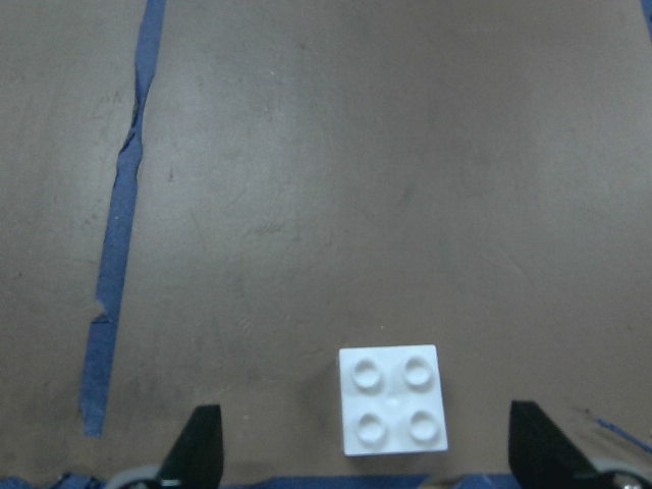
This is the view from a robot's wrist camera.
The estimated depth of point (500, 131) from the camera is 8 inches.
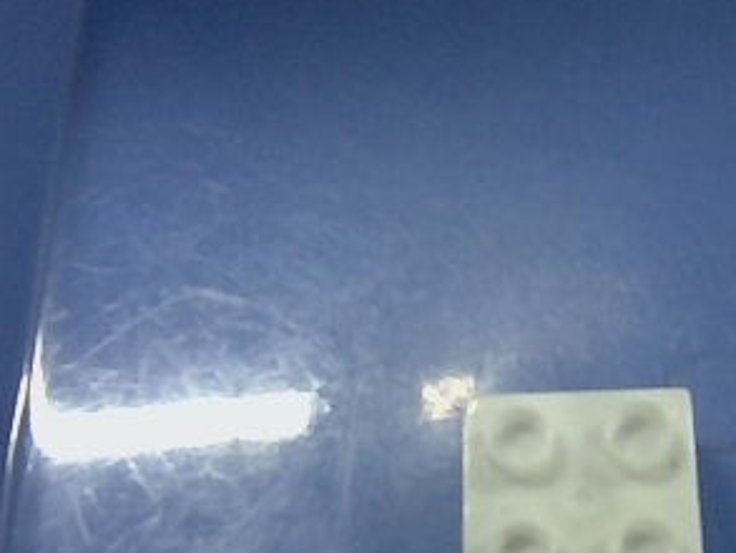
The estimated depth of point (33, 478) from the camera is 7 inches.
